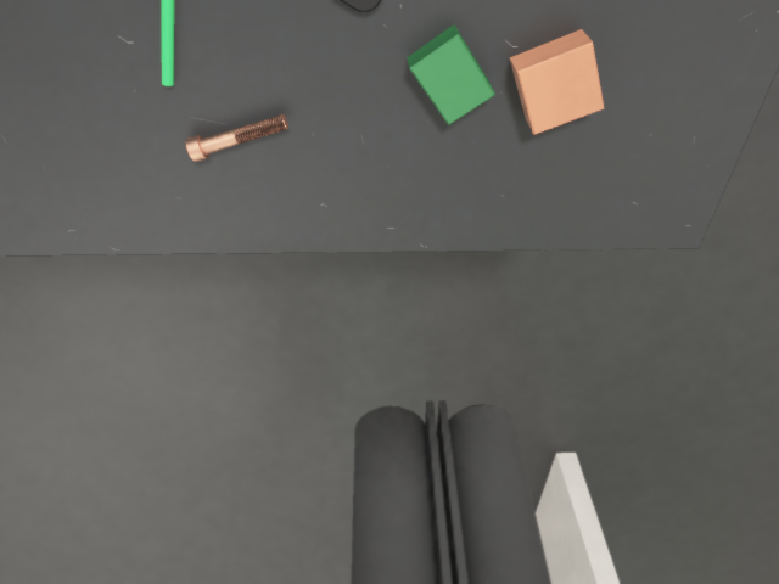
Along the gripper's pointing direction, would the block at (450, 74) lie beyond a 120 mm advance? (yes/no) Answer: yes
Is the block at (558, 82) sitting left or right of the fingertips? Answer: right
Relative to my fingertips, how far to the side is the block at (450, 74)? Answer in mm. Answer: 34 mm to the right
If I wanted my jaws lined up with the spot at pixel (511, 138), how far would I slide sideways? Answer in mm. Answer: 80 mm to the right
